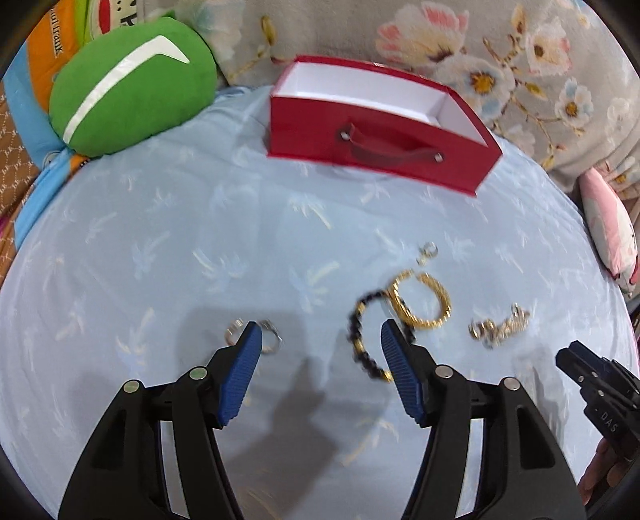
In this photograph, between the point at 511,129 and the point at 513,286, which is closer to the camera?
the point at 513,286

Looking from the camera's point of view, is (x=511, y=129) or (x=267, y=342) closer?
(x=267, y=342)

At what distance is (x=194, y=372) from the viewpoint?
0.239 ft

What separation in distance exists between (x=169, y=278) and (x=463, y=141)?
0.363m

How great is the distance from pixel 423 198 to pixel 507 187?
0.268 meters

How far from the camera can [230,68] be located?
0.386 m

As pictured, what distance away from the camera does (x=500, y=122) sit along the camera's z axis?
0.441 meters

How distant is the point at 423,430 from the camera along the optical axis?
0.134m

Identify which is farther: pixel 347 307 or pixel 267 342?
pixel 347 307

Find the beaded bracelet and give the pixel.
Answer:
(362, 340)

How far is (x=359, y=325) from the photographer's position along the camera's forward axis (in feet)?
0.584

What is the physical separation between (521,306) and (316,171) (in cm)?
30.5

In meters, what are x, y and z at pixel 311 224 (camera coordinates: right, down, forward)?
(-0.009, -0.035, 0.239)

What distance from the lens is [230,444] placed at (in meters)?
0.116

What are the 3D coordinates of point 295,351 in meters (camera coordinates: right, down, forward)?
(-0.017, 0.064, 0.163)

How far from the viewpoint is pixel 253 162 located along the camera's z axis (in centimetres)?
29.1

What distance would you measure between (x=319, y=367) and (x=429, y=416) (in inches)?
4.20

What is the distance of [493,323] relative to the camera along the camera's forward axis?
0.194 metres
